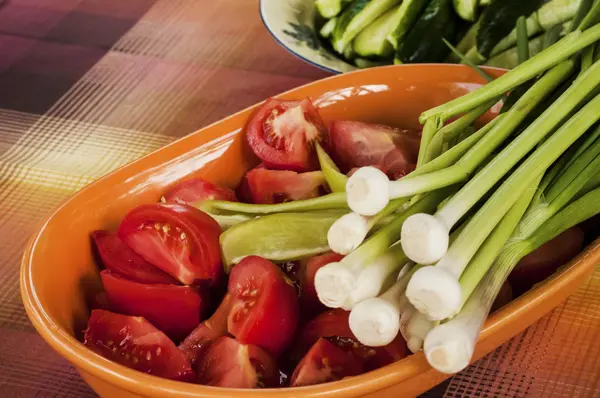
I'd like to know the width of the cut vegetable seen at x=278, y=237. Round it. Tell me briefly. Best guess: 1in.
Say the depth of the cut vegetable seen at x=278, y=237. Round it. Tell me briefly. Looks like 26in.
